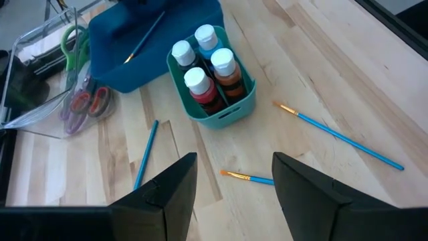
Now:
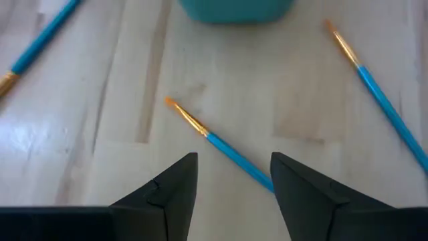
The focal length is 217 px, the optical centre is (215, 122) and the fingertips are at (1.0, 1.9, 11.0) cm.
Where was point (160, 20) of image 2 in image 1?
[196, 137]
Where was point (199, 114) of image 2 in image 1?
[240, 171]
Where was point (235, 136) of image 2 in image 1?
[263, 172]
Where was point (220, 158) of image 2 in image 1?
[263, 187]
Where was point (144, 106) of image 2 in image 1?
[210, 181]
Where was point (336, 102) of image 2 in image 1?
[298, 134]
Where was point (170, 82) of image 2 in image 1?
[218, 163]
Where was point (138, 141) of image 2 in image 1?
[217, 200]
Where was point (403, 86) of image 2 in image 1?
[321, 113]
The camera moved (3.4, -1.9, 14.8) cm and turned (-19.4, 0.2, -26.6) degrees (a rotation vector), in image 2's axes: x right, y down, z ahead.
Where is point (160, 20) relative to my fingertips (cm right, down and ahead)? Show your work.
In image 1: (196, 137)
Lens distortion: small
Without the rotation = (196, 137) rotated by (19.4, -0.2, 26.6) degrees = (207, 54)
Disparity in x = 207 - 160 = 47 px
Pixels from centre = 207 - 215 = -8 px
Depth = (focal length × move right - pixels from centre × move ahead) / disparity = (217 × 3.4 - (-8) × 14.8) / 47 = (737.8 - (-118.4)) / 47 = 856.2 / 47 = 18.2 cm
Right of the camera = (x - centre x) × depth / focal length = (160 - 215) × 18.2 / 217 = -4.6 cm
Down from the camera = (y - centre y) × depth / focal length = (20 - 122) × 18.2 / 217 = -8.6 cm
Offset = (right, down, depth) - fingertips = (-4.6, -8.6, 18.2) - (1.0, 1.9, 11.0) = (-5.6, -10.5, 7.2) cm
Between the fingers? no
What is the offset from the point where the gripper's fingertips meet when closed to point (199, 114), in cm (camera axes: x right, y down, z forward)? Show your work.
In image 1: (240, 171)
Lens distortion: small
Without the rotation = (240, 171) rotated by (19.4, -0.2, 26.6) degrees = (231, 105)
Disparity in x = 231 - 199 = 32 px
Pixels from centre = 231 - 215 = 16 px
Depth = (focal length × move right - pixels from centre × move ahead) / disparity = (217 × 3.4 - 16 × 14.8) / 32 = (737.8 - 236.8) / 32 = 501 / 32 = 15.7 cm
Right of the camera = (x - centre x) × depth / focal length = (199 - 215) × 15.7 / 217 = -1.2 cm
Down from the camera = (y - centre y) × depth / focal length = (114 - 122) × 15.7 / 217 = -0.6 cm
Offset = (right, down, depth) - fingertips = (-1.2, -0.6, 15.7) - (1.0, 1.9, 11.0) = (-2.2, -2.5, 4.7) cm
Between the fingers? no
